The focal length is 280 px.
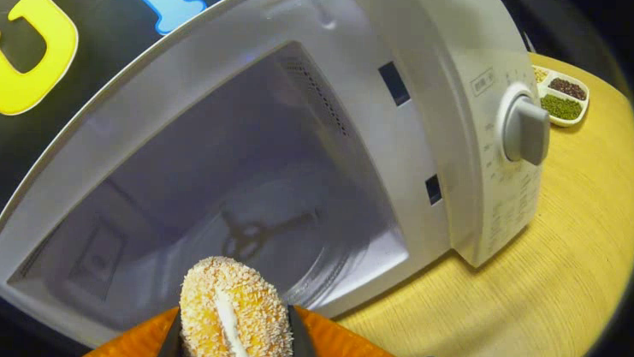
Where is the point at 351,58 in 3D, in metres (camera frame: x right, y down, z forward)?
(0.017, -0.055, 0.102)

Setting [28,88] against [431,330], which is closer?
[431,330]

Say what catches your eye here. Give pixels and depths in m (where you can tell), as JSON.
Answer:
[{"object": "small divided dish", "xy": [565, 99]}, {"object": "sugar-coated doughnut", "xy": [235, 347], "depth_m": 0.090}, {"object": "dial", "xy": [525, 130]}, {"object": "counter", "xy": [549, 270]}, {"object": "glass turntable", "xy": [275, 227]}, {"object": "microwave oven", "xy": [284, 141]}]

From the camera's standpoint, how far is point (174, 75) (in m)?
0.079

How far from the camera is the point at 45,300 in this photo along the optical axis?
0.107m

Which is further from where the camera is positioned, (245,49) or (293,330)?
(293,330)

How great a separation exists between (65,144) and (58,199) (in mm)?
31

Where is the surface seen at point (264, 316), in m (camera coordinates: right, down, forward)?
(-0.019, 0.069, 0.105)

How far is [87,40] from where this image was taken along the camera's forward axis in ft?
1.078

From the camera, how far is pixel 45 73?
0.305m

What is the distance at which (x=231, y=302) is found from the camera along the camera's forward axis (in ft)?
0.338

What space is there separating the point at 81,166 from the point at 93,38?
1.687ft

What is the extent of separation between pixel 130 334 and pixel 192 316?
0.031 metres

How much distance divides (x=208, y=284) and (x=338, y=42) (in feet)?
0.425

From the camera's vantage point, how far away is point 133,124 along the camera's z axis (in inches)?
3.18

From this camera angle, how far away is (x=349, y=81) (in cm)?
10.8

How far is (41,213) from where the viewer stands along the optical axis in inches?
3.01

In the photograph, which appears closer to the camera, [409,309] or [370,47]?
[370,47]
